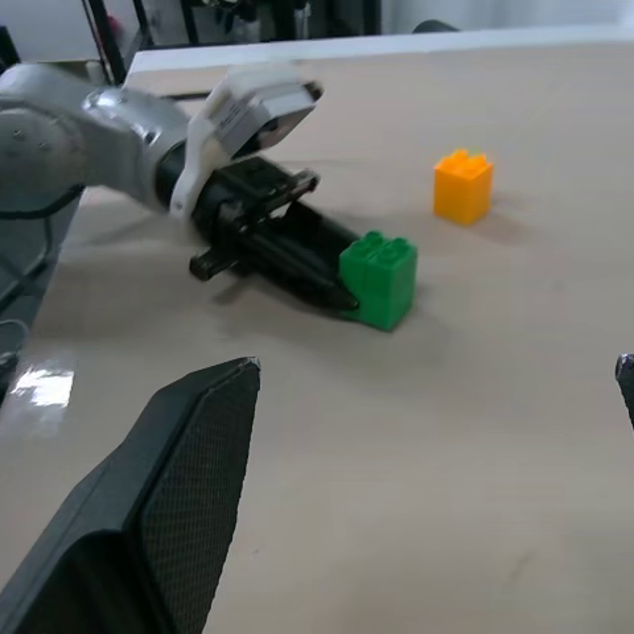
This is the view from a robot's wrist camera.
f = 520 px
Prompt: In this picture, how far from the camera is the green cube at pixel 379,280 (m)?
Response: around 0.273 m

Prompt: Can you tell whether the green cube at pixel 379,280 is broader than 0.066 m?
Response: no

Prompt: The green cube at pixel 379,280 and the yellow-orange cube at pixel 462,185: distance (m)?
Response: around 0.126 m

Prompt: Does a 0.03 m opening suffice to grasp the yellow-orange cube at pixel 462,185 across its width?
Response: no

